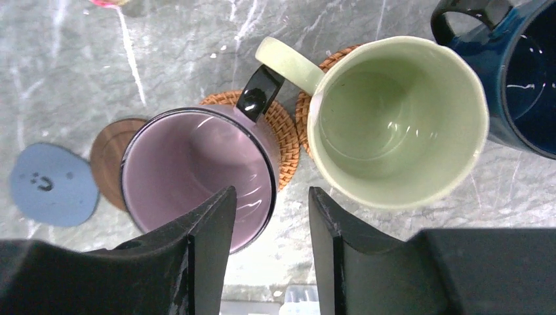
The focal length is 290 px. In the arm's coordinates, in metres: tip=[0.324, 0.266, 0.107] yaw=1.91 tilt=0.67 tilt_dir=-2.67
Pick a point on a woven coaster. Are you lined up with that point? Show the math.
Woven coaster: at (277, 116)
Spot straight below the gripper: (273, 188)
Gap right in the image ≈ -0.010 m
Gap up in the image ≈ 0.033 m
Image right, in the arm's axes = (cos(yaw), sin(yaw)) = (cos(1.91), sin(1.91)) = (-0.333, 0.943)
Image up, in the arm's axes = (-sin(yaw), cos(yaw)) = (-0.943, -0.333)
Move = gap right × image right + gap up × image up = -0.010 × (-0.333, 0.943) + 0.033 × (-0.943, -0.333) = (-0.028, -0.020) m
Goal = tip + move = (0.324, 0.266) + (-0.028, -0.020) = (0.296, 0.246) m
Length of the move = √((-0.028)² + (-0.020)²) = 0.034 m
Lined up (within 0.02 m)? 0.034 ≥ 0.02, so no
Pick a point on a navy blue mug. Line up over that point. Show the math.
Navy blue mug: at (506, 48)
Spot straight below the gripper: (273, 188)
Gap right in the image ≈ 0.115 m
Gap up in the image ≈ 0.072 m
Image right, in the arm's axes = (cos(yaw), sin(yaw)) = (cos(1.91), sin(1.91)) = (-0.333, 0.943)
Image up, in the arm's axes = (-sin(yaw), cos(yaw)) = (-0.943, -0.333)
Move = gap right × image right + gap up × image up = 0.115 × (-0.333, 0.943) + 0.072 × (-0.943, -0.333) = (-0.106, 0.084) m
Goal = tip + move = (0.324, 0.266) + (-0.106, 0.084) = (0.218, 0.350) m
Length of the move = √((-0.106)² + 0.084²) = 0.135 m
Already lined up (within 0.02 m)? 0.135 ≥ 0.02, so no
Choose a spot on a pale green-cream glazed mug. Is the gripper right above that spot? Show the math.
Pale green-cream glazed mug: at (398, 119)
Spot straight below the gripper: (273, 188)
Gap right in the image ≈ 0.088 m
Gap up in the image ≈ 0.030 m
Image right, in the arm's axes = (cos(yaw), sin(yaw)) = (cos(1.91), sin(1.91)) = (-0.333, 0.943)
Image up, in the arm's axes = (-sin(yaw), cos(yaw)) = (-0.943, -0.333)
Move = gap right × image right + gap up × image up = 0.088 × (-0.333, 0.943) + 0.030 × (-0.943, -0.333) = (-0.058, 0.073) m
Goal = tip + move = (0.324, 0.266) + (-0.058, 0.073) = (0.266, 0.339) m
Length of the move = √((-0.058)² + 0.073²) = 0.093 m
Lined up (within 0.02 m)? 0.093 ≥ 0.02, so no
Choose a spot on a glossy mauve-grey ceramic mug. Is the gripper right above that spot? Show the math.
Glossy mauve-grey ceramic mug: at (203, 149)
Spot straight below the gripper: (273, 188)
Gap right in the image ≈ -0.071 m
Gap up in the image ≈ 0.005 m
Image right, in the arm's axes = (cos(yaw), sin(yaw)) = (cos(1.91), sin(1.91)) = (-0.333, 0.943)
Image up, in the arm's axes = (-sin(yaw), cos(yaw)) = (-0.943, -0.333)
Move = gap right × image right + gap up × image up = -0.071 × (-0.333, 0.943) + 0.005 × (-0.943, -0.333) = (0.019, -0.069) m
Goal = tip + move = (0.324, 0.266) + (0.019, -0.069) = (0.343, 0.197) m
Length of the move = √(0.019² + (-0.069)²) = 0.072 m
Lined up (within 0.02 m)? 0.072 ≥ 0.02, so no
